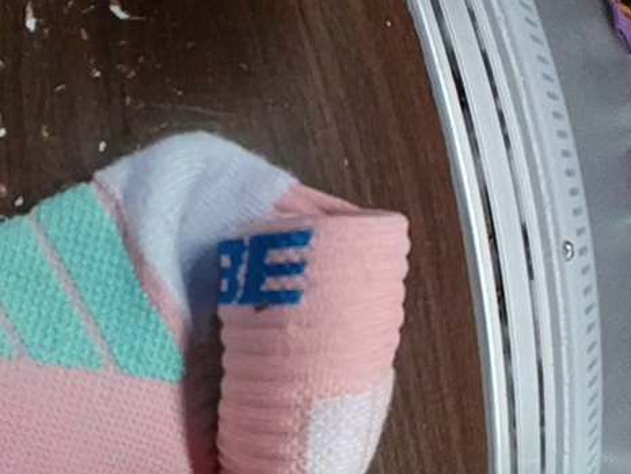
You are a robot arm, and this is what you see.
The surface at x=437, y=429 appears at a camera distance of 14.4 cm.
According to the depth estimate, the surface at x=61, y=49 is 8.5 cm from the camera.
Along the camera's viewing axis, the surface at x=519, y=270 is 18.4 cm out.
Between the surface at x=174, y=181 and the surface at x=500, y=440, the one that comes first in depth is the surface at x=174, y=181.
